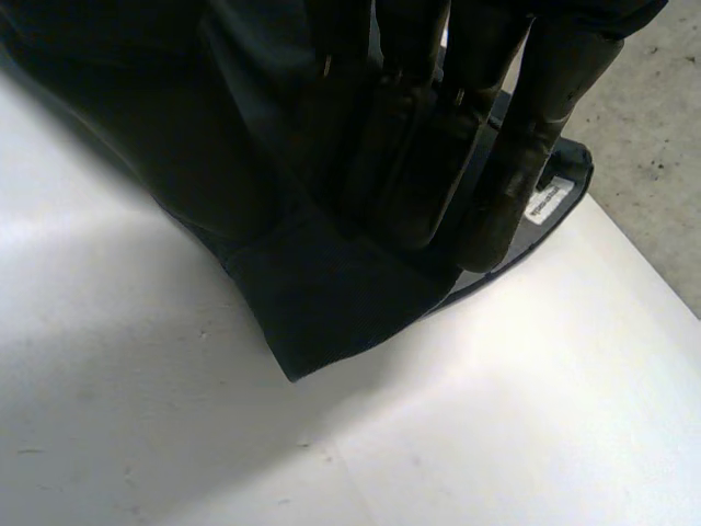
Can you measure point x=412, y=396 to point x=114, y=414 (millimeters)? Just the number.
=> 97
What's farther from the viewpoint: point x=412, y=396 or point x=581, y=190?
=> point x=581, y=190
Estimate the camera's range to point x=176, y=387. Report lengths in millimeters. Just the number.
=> 112
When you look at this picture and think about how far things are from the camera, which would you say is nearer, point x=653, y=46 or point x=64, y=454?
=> point x=64, y=454
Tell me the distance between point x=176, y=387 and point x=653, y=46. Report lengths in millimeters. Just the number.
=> 628
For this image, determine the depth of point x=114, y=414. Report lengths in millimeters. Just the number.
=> 101
